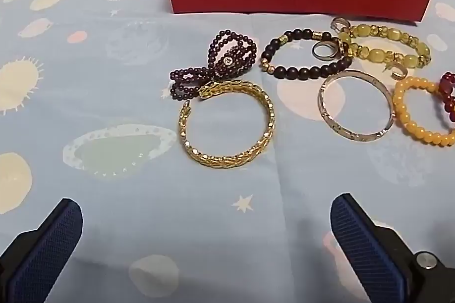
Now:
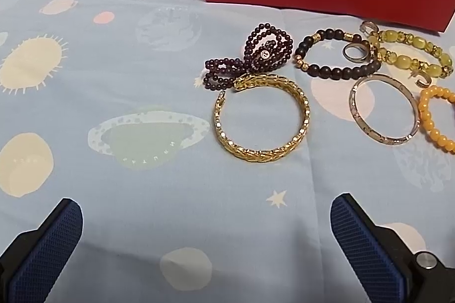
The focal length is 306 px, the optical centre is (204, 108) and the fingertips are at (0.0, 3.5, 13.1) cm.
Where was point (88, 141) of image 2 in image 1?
[63, 157]
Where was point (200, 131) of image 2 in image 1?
[167, 142]
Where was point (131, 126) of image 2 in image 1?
[101, 141]
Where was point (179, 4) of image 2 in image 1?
[148, 18]
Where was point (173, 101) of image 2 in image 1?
[141, 114]
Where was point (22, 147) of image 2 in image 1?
[4, 166]
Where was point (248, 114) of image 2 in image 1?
[213, 121]
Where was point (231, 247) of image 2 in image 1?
[198, 253]
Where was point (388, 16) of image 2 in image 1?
[362, 10]
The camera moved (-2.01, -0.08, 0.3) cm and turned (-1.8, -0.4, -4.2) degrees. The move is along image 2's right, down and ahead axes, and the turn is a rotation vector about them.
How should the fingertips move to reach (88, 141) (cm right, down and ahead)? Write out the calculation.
Same point in image 1: (63, 157)
Lens distortion: too large to triangulate
Estimated depth ≈ 17.9 cm
Right of the camera ≈ -7.1 cm
Down from the camera ≈ 2.0 cm
From the fingertips = (right, down, depth) - fingertips = (-7.1, 2.0, 17.9) - (0.0, 3.5, 13.1) = (-7.1, -1.5, 4.8) cm
Would closing now pinch that exact spot? no
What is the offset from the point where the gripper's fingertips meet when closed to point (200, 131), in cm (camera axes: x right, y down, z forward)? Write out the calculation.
Same point in image 1: (167, 142)
Lens distortion: small
Corrected for the turn = (167, 142) rotated by (1.8, 0.4, 4.2) degrees = (167, 130)
Parallax in x = 167 - 200 = -33 px
Pixels from centre = 167 - 204 = -37 px
Depth = (focal length · move right - pixels from centre · move ahead) / parallax = (306 · (-2.01) - (-37) · 0.3) / (-33) = (-615.06 - (-11.1)) / (-33) = -603.96 / (-33) = 18.3 cm
Right of the camera = (x - centre x) · depth / focal length = (200 - 204) · 18.3 / 306 = -0.2 cm
Down from the camera = (y - centre y) · depth / focal length = (131 - 108) · 18.3 / 306 = 1.4 cm
From the fingertips = (right, down, depth) - fingertips = (-0.2, 1.4, 18.3) - (0.0, 3.5, 13.1) = (-0.2, -2.1, 5.2) cm
Would closing now pinch that exact spot? no
